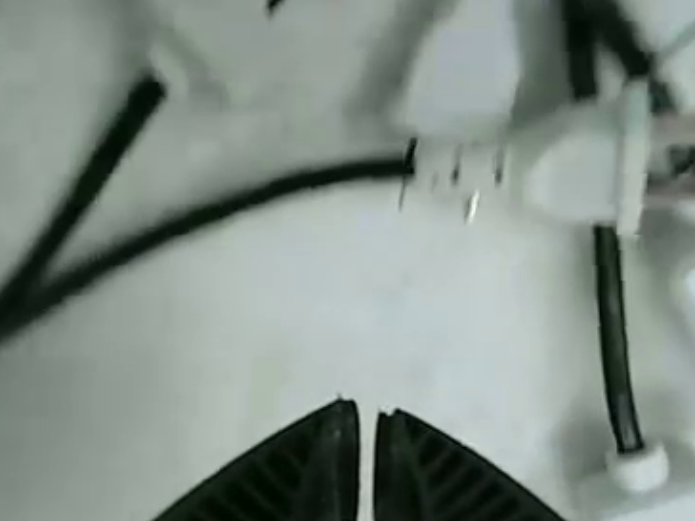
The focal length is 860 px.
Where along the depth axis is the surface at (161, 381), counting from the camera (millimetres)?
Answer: 183 millimetres
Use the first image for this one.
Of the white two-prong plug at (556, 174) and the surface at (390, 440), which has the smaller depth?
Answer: the surface at (390, 440)
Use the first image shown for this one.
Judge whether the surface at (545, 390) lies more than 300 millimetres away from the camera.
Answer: no
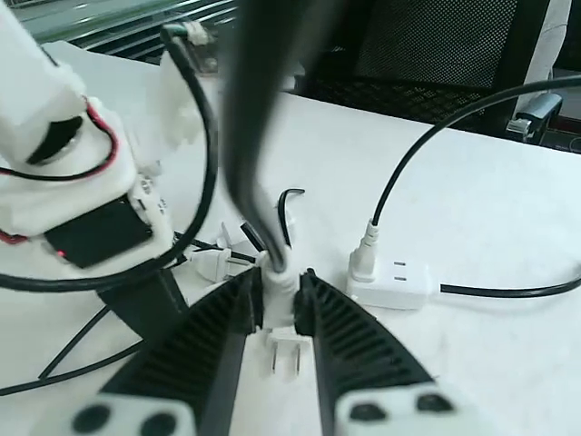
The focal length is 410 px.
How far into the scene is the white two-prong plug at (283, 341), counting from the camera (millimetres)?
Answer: 228 millimetres
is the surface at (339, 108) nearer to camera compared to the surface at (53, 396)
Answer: no
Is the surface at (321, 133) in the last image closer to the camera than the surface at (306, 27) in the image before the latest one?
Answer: no
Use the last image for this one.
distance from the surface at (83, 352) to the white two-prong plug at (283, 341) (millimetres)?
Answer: 113 millimetres
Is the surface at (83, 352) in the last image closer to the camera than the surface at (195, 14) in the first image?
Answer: no
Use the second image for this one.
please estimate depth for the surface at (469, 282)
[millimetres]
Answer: 261 millimetres
